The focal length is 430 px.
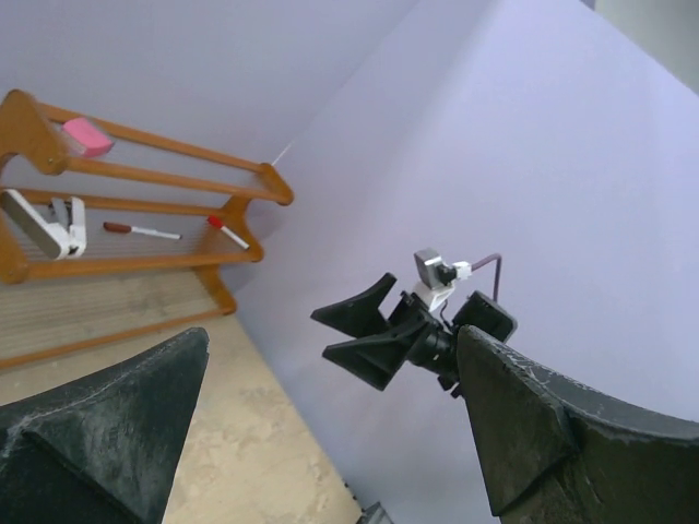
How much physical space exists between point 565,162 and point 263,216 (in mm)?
644

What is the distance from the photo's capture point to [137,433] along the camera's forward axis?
9.9cm

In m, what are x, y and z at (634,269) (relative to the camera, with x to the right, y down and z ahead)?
(0.473, 0.006, 0.712)

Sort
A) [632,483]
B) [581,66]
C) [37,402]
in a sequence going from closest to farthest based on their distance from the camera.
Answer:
[632,483] → [37,402] → [581,66]

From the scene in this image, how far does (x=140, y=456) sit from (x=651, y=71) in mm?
891

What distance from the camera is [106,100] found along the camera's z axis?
60.2cm

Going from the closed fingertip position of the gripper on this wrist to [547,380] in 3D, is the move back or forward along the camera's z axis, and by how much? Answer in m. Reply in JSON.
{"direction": "back", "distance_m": 0.054}

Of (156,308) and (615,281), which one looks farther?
(156,308)

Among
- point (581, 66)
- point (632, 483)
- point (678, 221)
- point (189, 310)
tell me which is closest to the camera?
point (632, 483)

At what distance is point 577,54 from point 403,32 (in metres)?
0.335

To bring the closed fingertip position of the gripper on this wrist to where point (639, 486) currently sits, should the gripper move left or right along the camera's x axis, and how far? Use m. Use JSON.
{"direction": "right", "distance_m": 0.047}

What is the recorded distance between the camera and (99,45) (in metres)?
0.538

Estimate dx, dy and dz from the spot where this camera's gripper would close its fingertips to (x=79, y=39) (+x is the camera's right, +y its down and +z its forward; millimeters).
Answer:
(-332, -304, 370)

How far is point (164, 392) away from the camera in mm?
113

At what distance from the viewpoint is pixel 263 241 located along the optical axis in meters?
1.002

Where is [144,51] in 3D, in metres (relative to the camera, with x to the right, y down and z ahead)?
(-0.291, -0.296, 0.582)

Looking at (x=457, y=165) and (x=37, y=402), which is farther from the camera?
(x=457, y=165)

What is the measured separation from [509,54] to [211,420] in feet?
2.815

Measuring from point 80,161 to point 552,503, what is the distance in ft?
1.754

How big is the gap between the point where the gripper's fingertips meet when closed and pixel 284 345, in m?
0.861

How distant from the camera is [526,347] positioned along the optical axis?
0.780 m

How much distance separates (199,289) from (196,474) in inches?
16.42

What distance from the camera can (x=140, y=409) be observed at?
0.100 m

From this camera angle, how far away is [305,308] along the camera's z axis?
960mm

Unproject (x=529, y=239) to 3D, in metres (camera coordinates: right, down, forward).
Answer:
(0.319, -0.048, 0.776)

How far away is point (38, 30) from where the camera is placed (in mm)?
485
